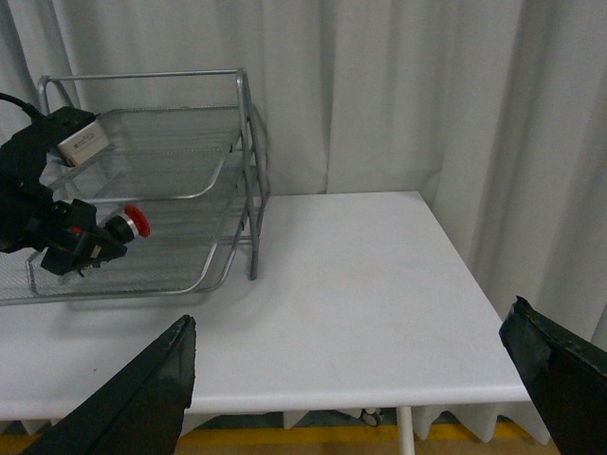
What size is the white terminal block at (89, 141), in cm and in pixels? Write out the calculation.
Real span ~ 4.1 cm
Edge pixels: (64, 157), (104, 132)
Span in the image = sqrt((104 - 64)**2 + (157 - 132)**2) = 47 px
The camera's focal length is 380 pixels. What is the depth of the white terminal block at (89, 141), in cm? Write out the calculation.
Distance from the camera = focal length * real span / span in the image = 380 * 4.1 / 47 = 33.1 cm
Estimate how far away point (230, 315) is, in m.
0.478
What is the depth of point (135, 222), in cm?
42.8
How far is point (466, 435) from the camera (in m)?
1.001
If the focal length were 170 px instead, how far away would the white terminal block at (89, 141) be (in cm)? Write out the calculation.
Distance from the camera = focal length * real span / span in the image = 170 * 4.1 / 47 = 14.8 cm
